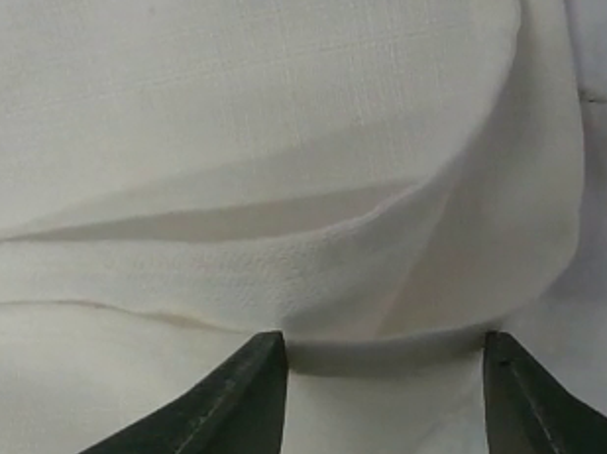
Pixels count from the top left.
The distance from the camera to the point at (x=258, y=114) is 16.6 centimetres.
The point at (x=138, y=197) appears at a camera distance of 18.3 centimetres.
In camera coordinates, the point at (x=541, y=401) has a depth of 10.0 centimetres.
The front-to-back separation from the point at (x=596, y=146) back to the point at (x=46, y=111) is 3.8 centimetres.
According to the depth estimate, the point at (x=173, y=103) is 17.2 centimetres from the camera.
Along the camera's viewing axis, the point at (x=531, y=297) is 15.8 centimetres out.
